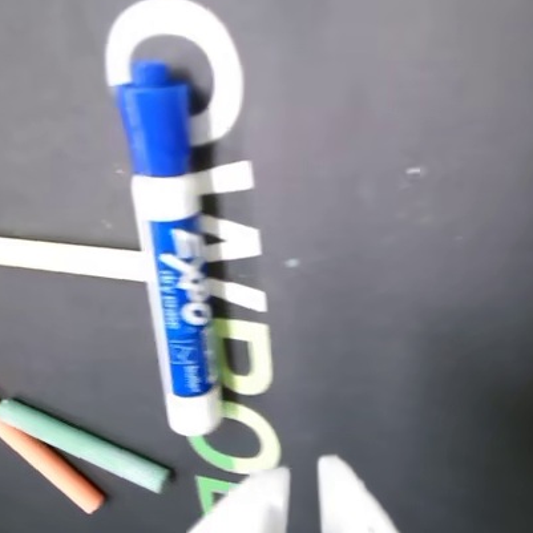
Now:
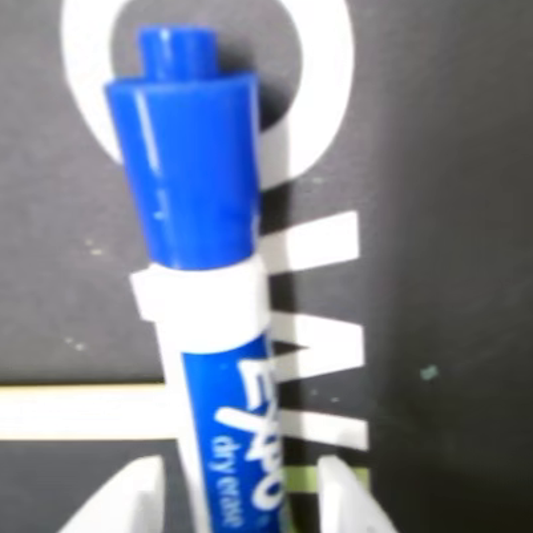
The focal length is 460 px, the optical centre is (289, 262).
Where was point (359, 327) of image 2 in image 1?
[257, 231]
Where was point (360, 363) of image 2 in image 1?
[259, 253]
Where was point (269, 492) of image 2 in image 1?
[194, 313]
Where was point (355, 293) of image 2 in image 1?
[253, 210]
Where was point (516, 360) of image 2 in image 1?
[341, 261]
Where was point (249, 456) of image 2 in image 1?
[180, 285]
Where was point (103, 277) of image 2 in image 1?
[121, 186]
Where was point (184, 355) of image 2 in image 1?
[149, 222]
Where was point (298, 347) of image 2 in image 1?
[220, 240]
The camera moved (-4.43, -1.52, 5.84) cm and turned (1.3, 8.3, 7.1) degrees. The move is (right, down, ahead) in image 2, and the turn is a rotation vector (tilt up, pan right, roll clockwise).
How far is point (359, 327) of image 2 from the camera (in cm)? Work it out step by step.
Match in image 1: (257, 231)
Lens distortion: small
With the camera's turn undone = (257, 231) rotated by (-1.3, -8.3, -7.1) degrees = (186, 249)
Disparity in x = 186 - 359 = -173 px
Pixels from centre = 186 - 289 = -103 px
Depth = (focal length * move right - pixels from centre * move ahead) / disparity = (460 * (-4.43) - (-103) * 5.84) / (-173) = (-2037.8 - (-601.52)) / (-173) = -1436.28 / (-173) = 8.3 cm
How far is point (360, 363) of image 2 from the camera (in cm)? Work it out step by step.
Match in image 1: (259, 253)
Lens distortion: small
With the camera's turn undone = (259, 253) rotated by (-1.3, -8.3, -7.1) degrees = (191, 271)
Disparity in x = 191 - 360 = -169 px
Pixels from centre = 191 - 289 = -98 px
Depth = (focal length * move right - pixels from centre * move ahead) / disparity = (460 * (-4.43) - (-98) * 5.84) / (-169) = (-2037.8 - (-572.32)) / (-169) = -1465.48 / (-169) = 8.7 cm
